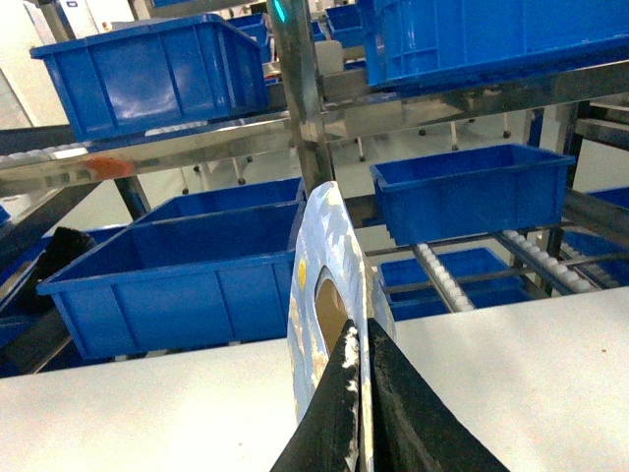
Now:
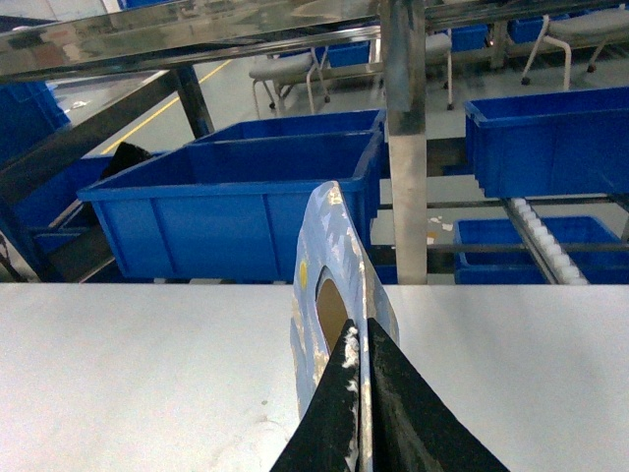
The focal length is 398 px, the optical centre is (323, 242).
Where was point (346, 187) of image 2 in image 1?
[283, 258]
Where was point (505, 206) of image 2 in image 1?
[413, 250]
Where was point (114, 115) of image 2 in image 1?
[55, 206]
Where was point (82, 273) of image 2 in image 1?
[36, 363]
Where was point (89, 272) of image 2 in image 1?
[43, 361]
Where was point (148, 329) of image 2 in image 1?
[125, 402]
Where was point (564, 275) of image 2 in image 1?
[458, 304]
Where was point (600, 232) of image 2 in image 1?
[494, 261]
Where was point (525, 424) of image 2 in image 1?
hidden
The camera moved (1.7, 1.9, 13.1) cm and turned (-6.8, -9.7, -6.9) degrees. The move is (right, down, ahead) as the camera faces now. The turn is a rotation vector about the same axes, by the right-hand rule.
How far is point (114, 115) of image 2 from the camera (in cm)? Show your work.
Same point in image 1: (55, 206)
Lens distortion: small
Without the rotation = (55, 206) rotated by (6.8, 9.7, 6.9) degrees = (147, 137)
Parallax in x = 147 - 114 = 33 px
Pixels from centre = 147 - 323 = -176 px
Depth = (focal length * move right - pixels from centre * move ahead) / parallax = (398 * 1.7 - (-176) * 13.1) / 33 = (676.6 - (-2305.6)) / 33 = 2982.2 / 33 = 90.4 cm
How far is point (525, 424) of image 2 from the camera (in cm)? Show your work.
Same point in image 1: hidden, so can't triangulate
Estimated depth ≈ 34.5 cm
